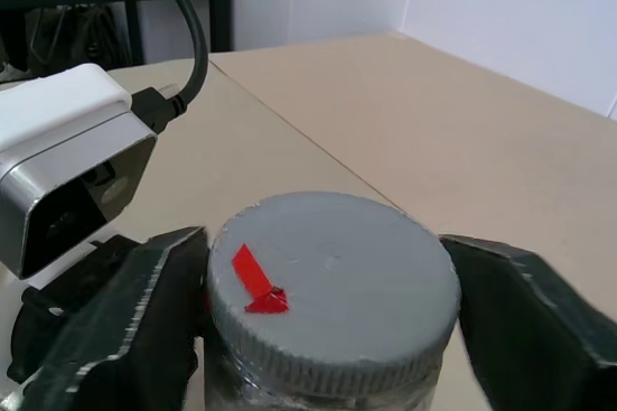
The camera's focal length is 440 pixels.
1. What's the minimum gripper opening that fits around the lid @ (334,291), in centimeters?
around 4.4 centimeters
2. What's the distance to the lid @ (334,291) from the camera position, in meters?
around 0.076 meters
